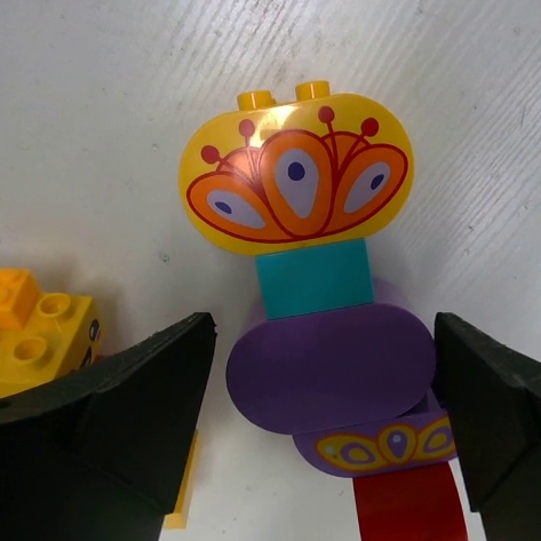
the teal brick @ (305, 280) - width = 18 mm.
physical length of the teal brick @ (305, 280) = 30 mm.
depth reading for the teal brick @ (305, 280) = 123 mm.
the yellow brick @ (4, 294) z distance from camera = 124 mm.
